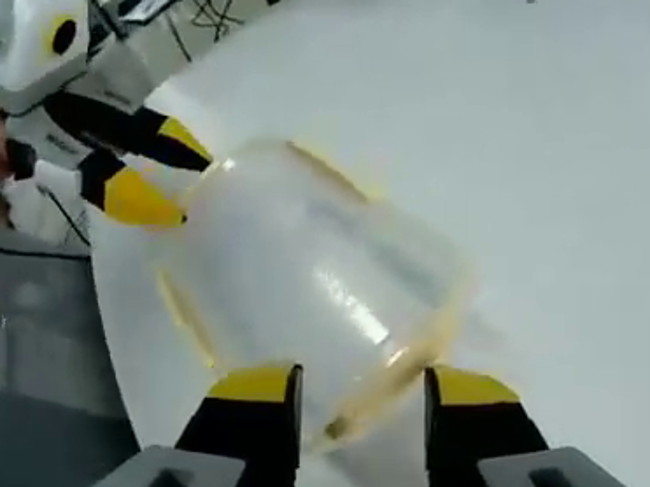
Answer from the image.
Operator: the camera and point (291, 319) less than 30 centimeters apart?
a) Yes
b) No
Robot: a) Yes
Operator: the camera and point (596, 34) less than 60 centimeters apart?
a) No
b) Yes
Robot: b) Yes
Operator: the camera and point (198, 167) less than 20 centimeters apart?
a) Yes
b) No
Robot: b) No
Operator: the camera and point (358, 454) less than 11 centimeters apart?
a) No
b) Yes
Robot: a) No
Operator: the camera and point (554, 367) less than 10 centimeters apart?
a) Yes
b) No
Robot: b) No
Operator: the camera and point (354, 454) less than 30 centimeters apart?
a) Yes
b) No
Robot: a) Yes
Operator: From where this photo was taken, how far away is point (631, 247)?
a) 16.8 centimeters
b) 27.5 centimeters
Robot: a) 16.8 centimeters
